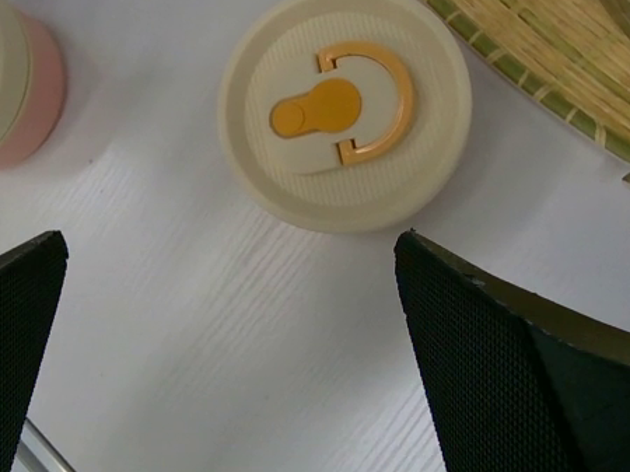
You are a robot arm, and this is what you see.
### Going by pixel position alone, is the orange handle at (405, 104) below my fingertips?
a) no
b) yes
a

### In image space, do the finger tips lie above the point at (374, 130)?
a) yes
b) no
b

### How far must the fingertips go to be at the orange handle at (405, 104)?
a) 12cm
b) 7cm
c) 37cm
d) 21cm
a

